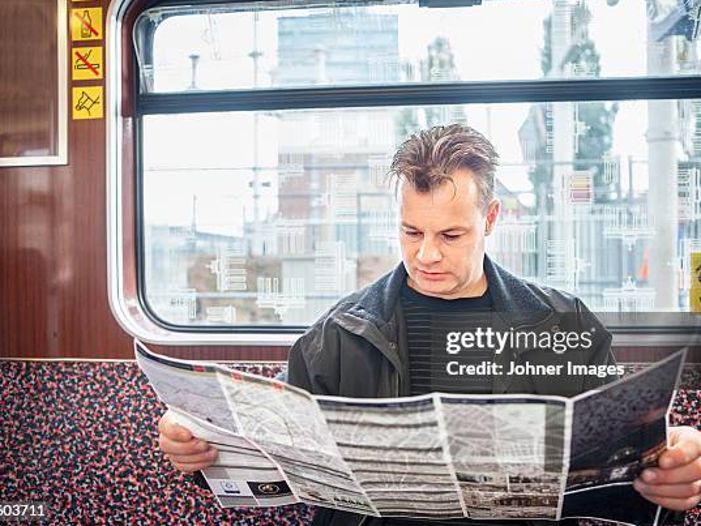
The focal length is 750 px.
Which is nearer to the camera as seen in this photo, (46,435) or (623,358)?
(623,358)

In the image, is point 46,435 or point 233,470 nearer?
point 233,470

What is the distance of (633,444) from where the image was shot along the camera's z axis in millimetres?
1606

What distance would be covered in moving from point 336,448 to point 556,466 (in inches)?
19.4

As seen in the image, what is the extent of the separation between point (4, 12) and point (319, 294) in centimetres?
147

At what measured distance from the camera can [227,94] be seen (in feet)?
8.08

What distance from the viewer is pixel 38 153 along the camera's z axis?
2577mm

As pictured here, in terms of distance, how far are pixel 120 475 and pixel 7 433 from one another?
1.39 feet

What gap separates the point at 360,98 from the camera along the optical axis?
2.36m

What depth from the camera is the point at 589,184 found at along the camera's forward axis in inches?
88.0

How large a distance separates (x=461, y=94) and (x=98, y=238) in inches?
50.8

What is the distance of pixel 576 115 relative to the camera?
2254 mm

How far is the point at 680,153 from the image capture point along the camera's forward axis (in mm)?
2205

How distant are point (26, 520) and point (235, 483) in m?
0.95

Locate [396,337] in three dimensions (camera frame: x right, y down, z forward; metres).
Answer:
(0.12, 0.20, 1.99)

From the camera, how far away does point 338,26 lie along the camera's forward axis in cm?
239

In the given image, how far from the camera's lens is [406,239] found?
6.69 feet

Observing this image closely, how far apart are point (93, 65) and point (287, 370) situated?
1.25 meters

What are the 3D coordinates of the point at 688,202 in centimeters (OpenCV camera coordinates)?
(100, -18, 219)

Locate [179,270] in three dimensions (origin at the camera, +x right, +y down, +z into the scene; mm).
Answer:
(-580, 27, 2538)

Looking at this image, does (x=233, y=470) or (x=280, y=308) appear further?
(x=280, y=308)
